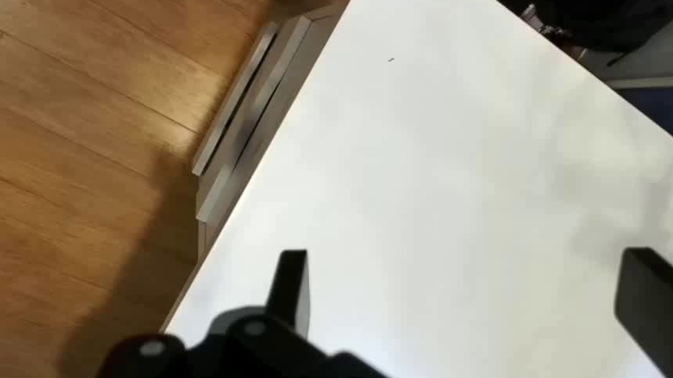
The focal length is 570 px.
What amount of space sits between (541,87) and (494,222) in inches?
6.05

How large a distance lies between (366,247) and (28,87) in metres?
0.979

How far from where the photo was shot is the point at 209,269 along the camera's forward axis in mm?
584

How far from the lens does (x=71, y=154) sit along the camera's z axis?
1296 mm

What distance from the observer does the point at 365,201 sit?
59.9 centimetres

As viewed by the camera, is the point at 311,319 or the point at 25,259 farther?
the point at 25,259

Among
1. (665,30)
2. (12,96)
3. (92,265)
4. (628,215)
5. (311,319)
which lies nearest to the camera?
(311,319)

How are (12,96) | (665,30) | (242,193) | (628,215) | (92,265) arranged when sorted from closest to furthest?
(242,193)
(628,215)
(665,30)
(12,96)
(92,265)

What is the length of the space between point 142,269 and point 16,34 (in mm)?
573

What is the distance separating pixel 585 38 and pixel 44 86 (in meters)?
1.094

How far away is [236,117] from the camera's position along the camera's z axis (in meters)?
1.258

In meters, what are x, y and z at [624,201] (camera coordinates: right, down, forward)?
(0.336, 0.015, 0.661)

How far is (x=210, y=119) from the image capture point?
1347 mm

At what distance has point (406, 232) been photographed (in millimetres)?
616

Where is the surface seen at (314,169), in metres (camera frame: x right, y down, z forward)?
(-0.022, -0.020, 0.580)

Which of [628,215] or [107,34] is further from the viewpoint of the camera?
[107,34]

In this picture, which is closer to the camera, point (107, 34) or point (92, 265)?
point (107, 34)

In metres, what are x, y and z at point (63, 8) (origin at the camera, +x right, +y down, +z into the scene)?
(-0.569, -0.378, 1.235)

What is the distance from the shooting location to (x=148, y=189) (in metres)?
1.348

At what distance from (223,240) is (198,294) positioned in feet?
0.206

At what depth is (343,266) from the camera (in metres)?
0.610

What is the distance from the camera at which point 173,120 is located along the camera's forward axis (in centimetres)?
132.9

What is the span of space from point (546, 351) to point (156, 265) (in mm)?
981
